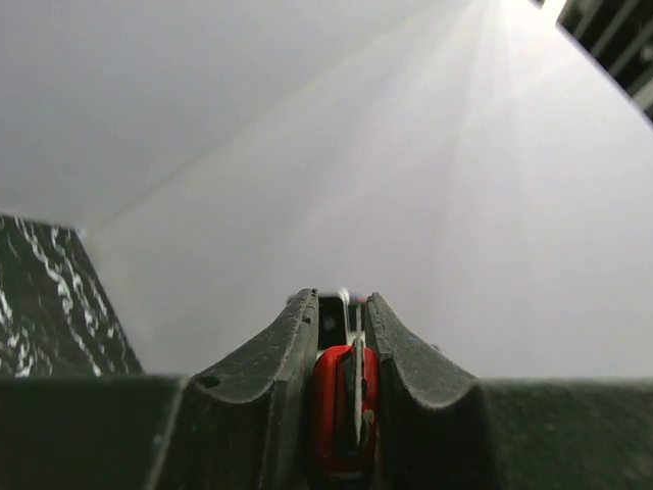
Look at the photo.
<question>Point (211, 184) vs point (1, 234): is the first one nearer the camera?
[1] No [2] Yes</question>
<answer>[1]</answer>
<question>What's the 3D distance point (532, 159) to point (211, 184)?
[1] 386mm [2] 252mm [3] 591mm [4] 165mm</question>
<answer>[3]</answer>
<question>Estimate the true distance between point (370, 168) and point (217, 345).
[1] 666mm [2] 429mm</question>
<answer>[2]</answer>
<question>In this picture, how far from the camera is point (370, 168)?
[1] 799mm [2] 1340mm [3] 476mm [4] 284mm</question>
<answer>[1]</answer>
<question>Find the depth of point (491, 94).
[1] 1353mm [2] 760mm [3] 427mm [4] 240mm</question>
<answer>[2]</answer>
